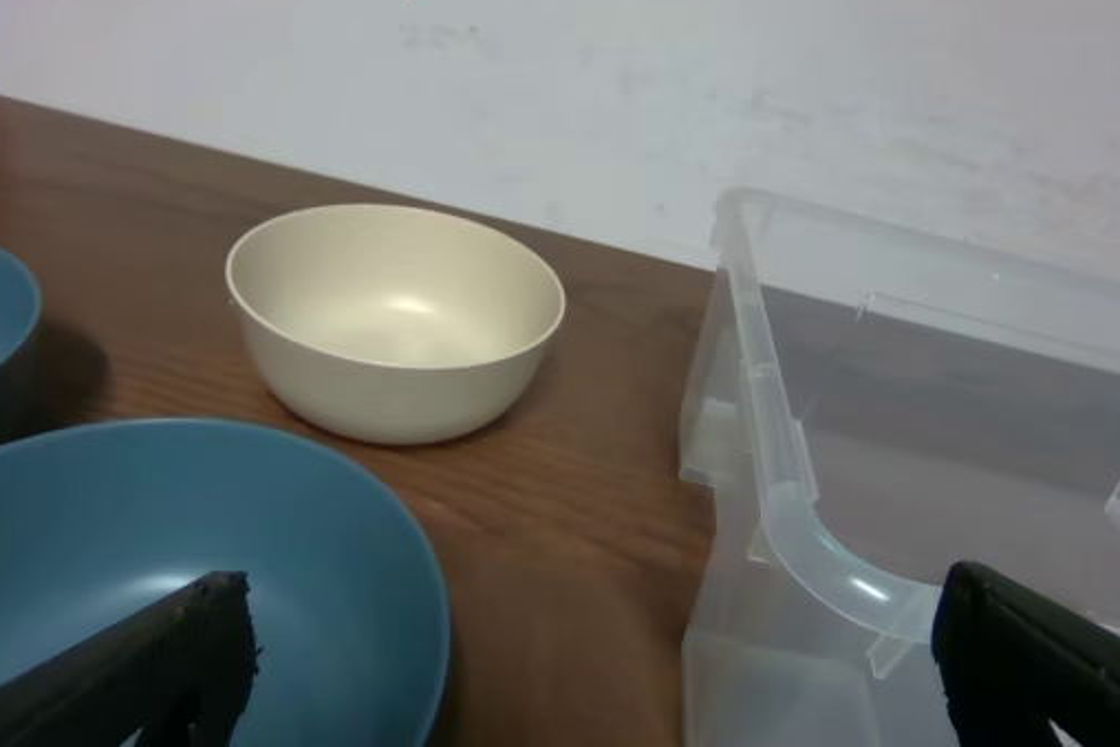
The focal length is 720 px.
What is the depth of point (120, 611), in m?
0.250
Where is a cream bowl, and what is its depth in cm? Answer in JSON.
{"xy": [402, 307], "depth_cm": 43.9}
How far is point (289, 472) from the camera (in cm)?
26.6
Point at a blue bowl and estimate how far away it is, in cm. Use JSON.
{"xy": [42, 536], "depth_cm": 24.1}
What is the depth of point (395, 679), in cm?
23.0
